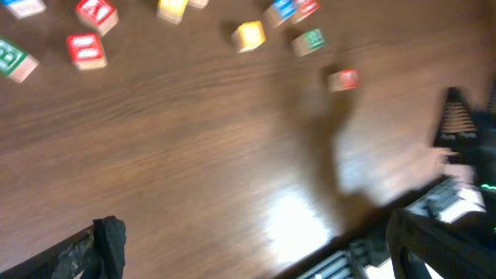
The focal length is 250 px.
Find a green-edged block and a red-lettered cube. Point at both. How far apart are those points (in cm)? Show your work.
Green-edged block: pixel (315, 41), depth ≈ 41.3 cm
Red-lettered cube: pixel (85, 43), depth ≈ 28.8 cm
Gap across the image ≈ 30.4 cm
Depth gap = 41.3 - 28.8 = 12.5 cm
Straight-line distance = sqrt(gap across the image^2 + depth gap^2) = sqrt(30.4^2 + 12.5^2) = 32.9 cm
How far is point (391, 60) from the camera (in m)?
0.521
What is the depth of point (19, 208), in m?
0.285
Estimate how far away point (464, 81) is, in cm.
61.7
